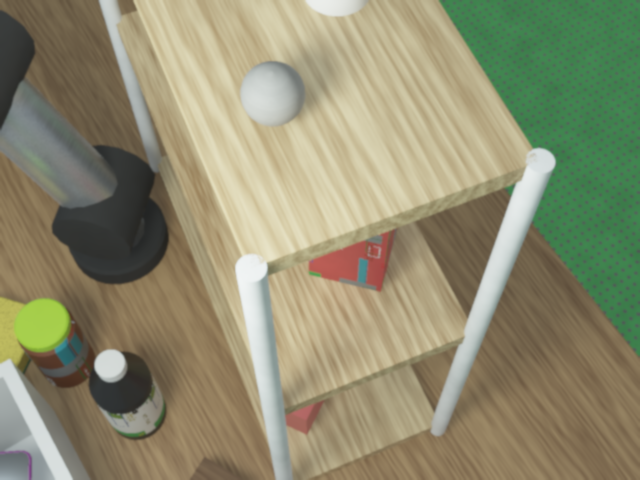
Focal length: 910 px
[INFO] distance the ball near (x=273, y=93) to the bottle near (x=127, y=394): 0.506 m
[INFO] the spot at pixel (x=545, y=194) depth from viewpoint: 2.002 m
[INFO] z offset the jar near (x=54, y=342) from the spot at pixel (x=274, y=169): 0.416 m
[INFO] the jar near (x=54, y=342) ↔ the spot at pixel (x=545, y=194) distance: 1.314 m
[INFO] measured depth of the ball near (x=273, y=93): 0.535 m
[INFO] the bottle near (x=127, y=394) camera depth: 0.941 m
